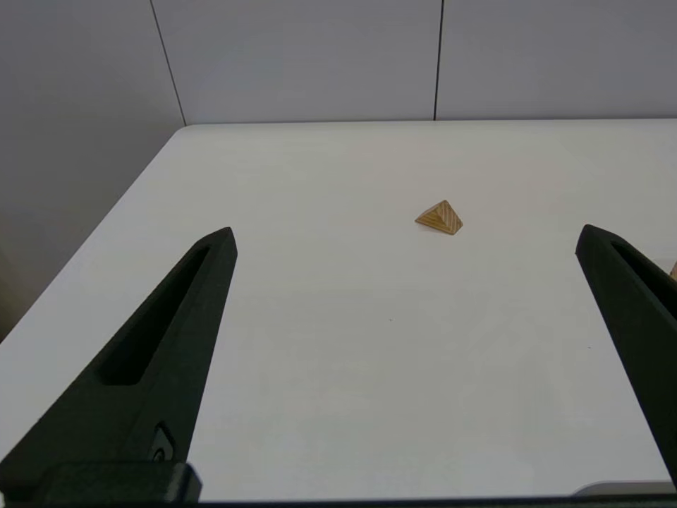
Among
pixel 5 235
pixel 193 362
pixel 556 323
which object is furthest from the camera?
pixel 5 235

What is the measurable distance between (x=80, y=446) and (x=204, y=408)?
0.943 ft

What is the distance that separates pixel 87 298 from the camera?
43.1 centimetres

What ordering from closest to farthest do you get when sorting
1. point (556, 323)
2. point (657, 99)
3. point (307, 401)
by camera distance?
1. point (307, 401)
2. point (556, 323)
3. point (657, 99)

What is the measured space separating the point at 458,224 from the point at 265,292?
0.215 meters

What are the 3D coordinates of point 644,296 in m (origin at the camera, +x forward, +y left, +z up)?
(0.088, -0.063, -0.009)

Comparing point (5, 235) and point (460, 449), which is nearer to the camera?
point (460, 449)

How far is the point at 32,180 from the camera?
84.7 centimetres

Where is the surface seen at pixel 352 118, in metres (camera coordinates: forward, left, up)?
(0.720, -0.023, 0.214)

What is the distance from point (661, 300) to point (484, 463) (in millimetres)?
232

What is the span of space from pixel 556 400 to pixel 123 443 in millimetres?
320

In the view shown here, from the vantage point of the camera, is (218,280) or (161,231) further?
(161,231)

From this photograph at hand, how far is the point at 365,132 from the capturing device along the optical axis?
2.244 feet

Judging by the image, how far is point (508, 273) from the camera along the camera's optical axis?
0.420 m

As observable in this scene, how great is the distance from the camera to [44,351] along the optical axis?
384mm

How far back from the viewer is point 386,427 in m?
0.308

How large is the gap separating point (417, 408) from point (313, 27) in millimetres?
541

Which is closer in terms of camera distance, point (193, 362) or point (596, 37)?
point (193, 362)

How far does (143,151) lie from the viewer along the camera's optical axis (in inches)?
31.02

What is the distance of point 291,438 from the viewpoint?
0.308 m

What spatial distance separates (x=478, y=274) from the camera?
0.421 metres

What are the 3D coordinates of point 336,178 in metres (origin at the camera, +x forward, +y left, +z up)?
(0.580, 0.001, 0.096)

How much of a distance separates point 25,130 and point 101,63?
198 millimetres
